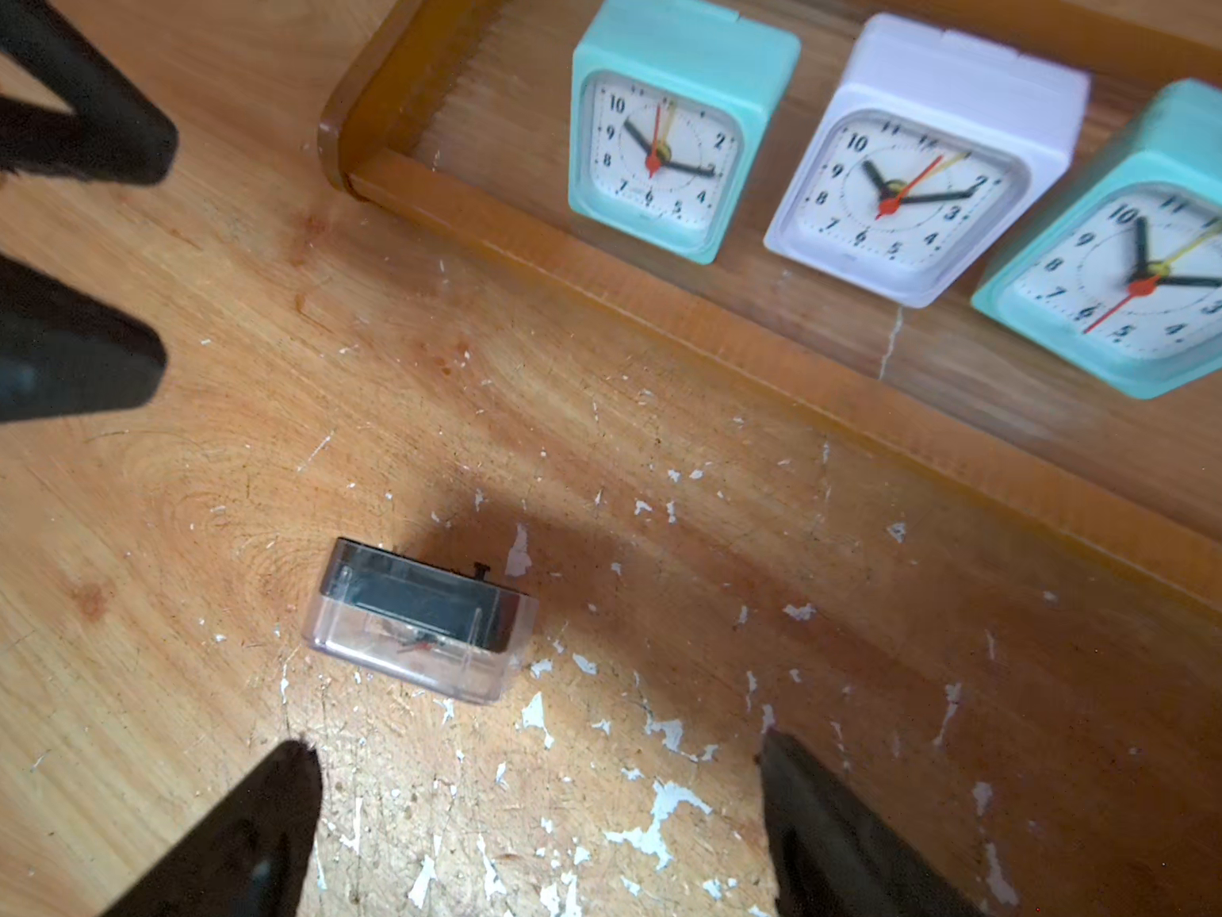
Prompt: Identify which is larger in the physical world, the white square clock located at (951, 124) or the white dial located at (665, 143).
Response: the white square clock

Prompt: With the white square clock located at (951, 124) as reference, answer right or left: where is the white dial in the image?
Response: left

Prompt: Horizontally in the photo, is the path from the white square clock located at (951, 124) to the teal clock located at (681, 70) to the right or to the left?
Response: left

